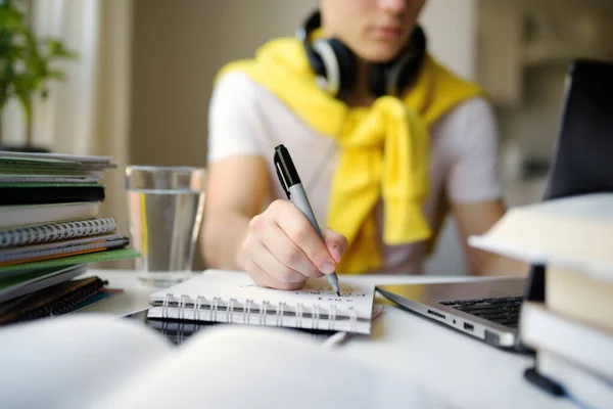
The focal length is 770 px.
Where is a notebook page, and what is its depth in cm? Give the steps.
Location: (273, 297)
Endpoints: (154, 292), (373, 299)
Apparent size = √((373 − 154)² + (299 − 292)²) = 219 px
Actual size ≈ 17.0 cm
Distance from the camera = focal length × actual size ÷ apparent size = 770 × 17.0 ÷ 219 = 59.8 cm
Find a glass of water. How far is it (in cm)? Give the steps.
Location: (164, 220)
Endpoints: (163, 286), (166, 167)
Apparent size = √((166 − 163)² + (286 − 167)²) = 119 px
Actual size ≈ 11.3 cm
Distance from the camera = focal length × actual size ÷ apparent size = 770 × 11.3 ÷ 119 = 73.1 cm
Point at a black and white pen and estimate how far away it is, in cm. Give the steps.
Location: (298, 195)
Endpoints: (277, 146), (339, 296)
Apparent size = √((339 − 277)² + (296 − 146)²) = 162 px
Actual size ≈ 13.5 cm
Distance from the camera = focal length × actual size ÷ apparent size = 770 × 13.5 ÷ 162 = 64.2 cm
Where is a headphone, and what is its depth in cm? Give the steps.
Location: (344, 62)
Endpoints: (307, 55), (419, 70)
Apparent size = √((419 − 307)² + (70 − 55)²) = 113 px
Actual size ≈ 15.6 cm
Distance from the camera = focal length × actual size ÷ apparent size = 770 × 15.6 ÷ 113 = 106.3 cm
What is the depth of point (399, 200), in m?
1.008
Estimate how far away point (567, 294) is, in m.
0.434
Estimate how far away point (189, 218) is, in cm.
74.3
